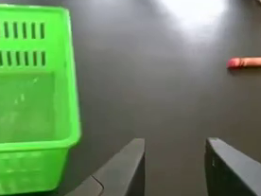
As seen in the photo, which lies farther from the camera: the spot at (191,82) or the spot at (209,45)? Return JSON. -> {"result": "spot at (209,45)"}
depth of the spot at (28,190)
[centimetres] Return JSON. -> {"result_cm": 17.9}
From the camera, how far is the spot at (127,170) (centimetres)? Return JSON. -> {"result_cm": 7.8}
